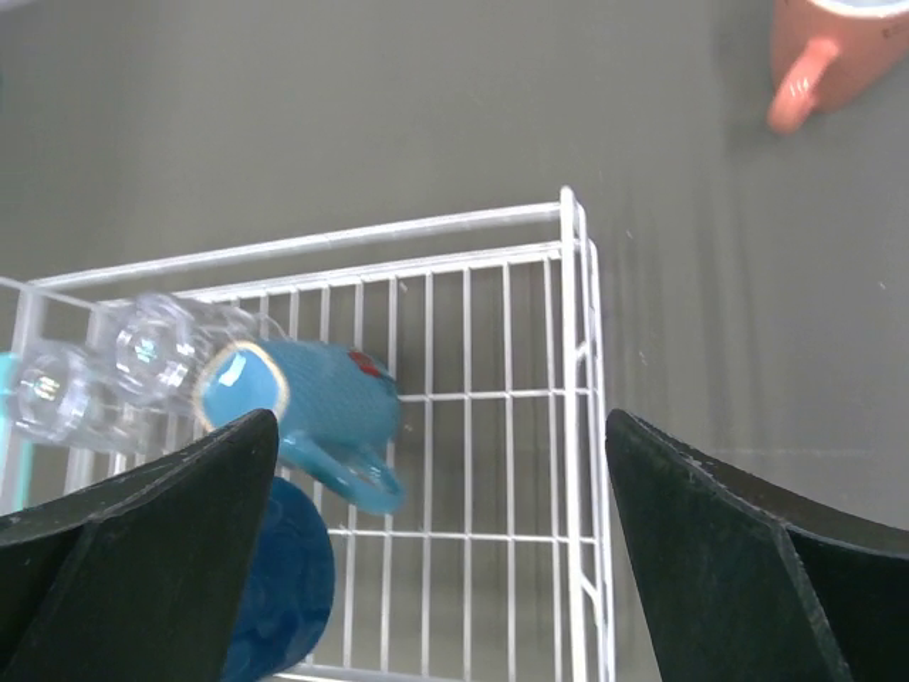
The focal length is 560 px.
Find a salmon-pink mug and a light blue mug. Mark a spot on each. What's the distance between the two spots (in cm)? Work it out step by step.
Salmon-pink mug: at (831, 46), depth: about 28.1 cm
Light blue mug: at (330, 394), depth: about 30.3 cm
Gap across the image: about 31.6 cm
Depth gap = 30.3 - 28.1 = 2.2 cm
Straight-line distance = sqrt(gap across the image^2 + depth gap^2) = sqrt(31.6^2 + 2.2^2) = 31.7 cm
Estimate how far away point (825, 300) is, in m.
0.333
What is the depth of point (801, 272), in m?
0.340
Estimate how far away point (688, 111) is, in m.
0.381
